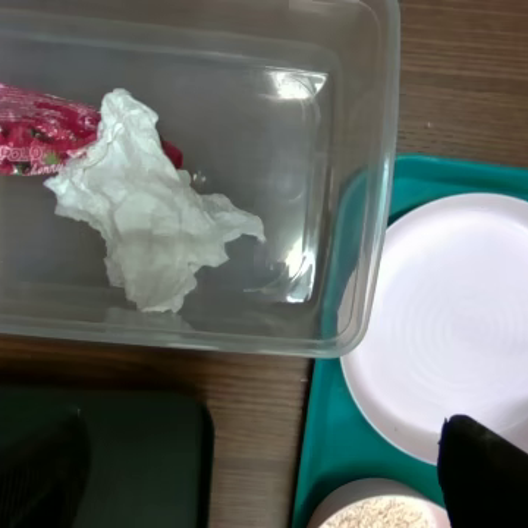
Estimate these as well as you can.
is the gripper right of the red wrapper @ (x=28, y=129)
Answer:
yep
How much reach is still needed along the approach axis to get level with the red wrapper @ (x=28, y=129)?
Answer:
211 mm
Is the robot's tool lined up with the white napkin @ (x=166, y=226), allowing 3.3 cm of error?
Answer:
nope
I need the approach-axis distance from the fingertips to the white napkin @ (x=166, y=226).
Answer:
194 mm
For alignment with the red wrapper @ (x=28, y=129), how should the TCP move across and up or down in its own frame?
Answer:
left by 138 mm / up by 22 mm
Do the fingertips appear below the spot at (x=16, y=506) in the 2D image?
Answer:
nope
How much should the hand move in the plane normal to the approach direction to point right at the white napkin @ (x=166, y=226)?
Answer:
left by 59 mm / down by 32 mm
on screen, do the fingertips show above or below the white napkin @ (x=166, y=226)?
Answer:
below
